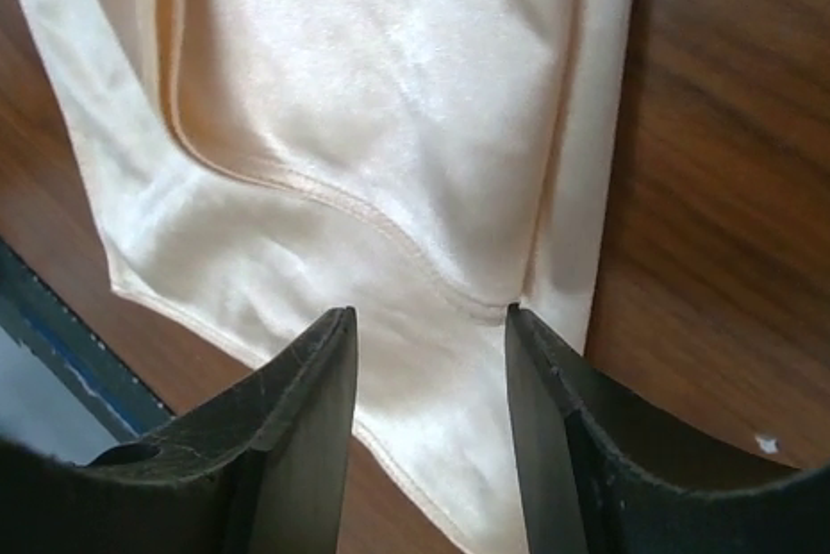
> Determine the axial distance between the fingertips and the cloth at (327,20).
A: 7.0 centimeters
B: 13.4 centimeters
A
> Looking at the image, how far left or right of the fingertips is the cloth?
A: 2.5 centimeters left
B: 2.5 centimeters right
A
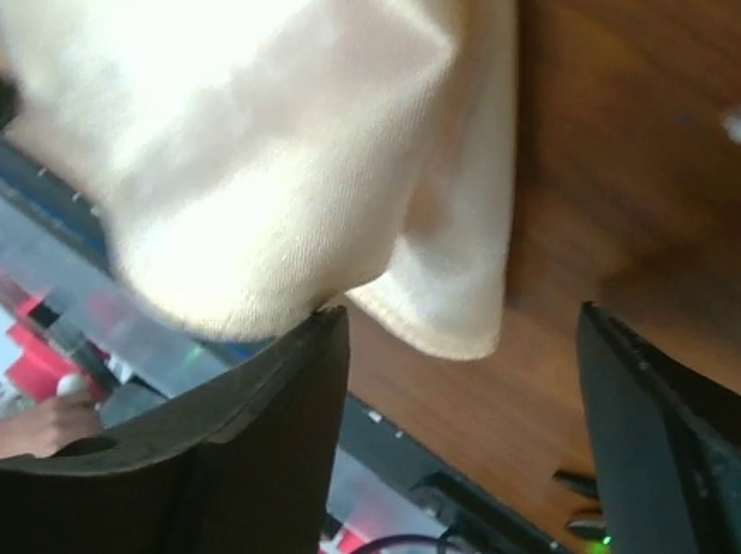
> Determine the axial distance between the fingertips and the cloth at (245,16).
A: 2.1 centimeters
B: 1.1 centimeters
C: 0.6 centimeters
A
> Looking at the image, how far left or right of the fingertips is the cloth?
A: 3.7 centimeters right
B: 3.7 centimeters left
B
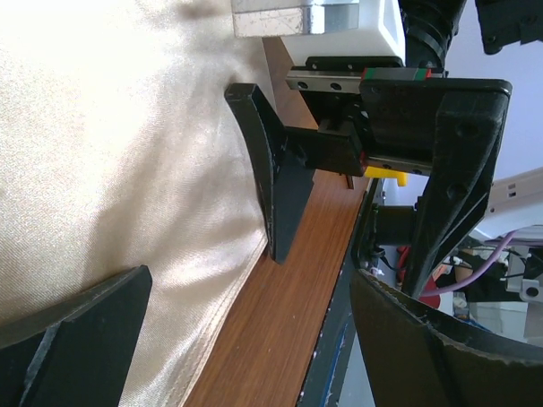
> Determine the axial distance between the fingertips and the cloth at (112,165).
A: 1.5 centimeters
B: 2.7 centimeters
B
> Looking at the image, how far left or right of the fingertips is the cloth at (112,165)?
A: 5.3 centimeters left
B: 5.3 centimeters right
A
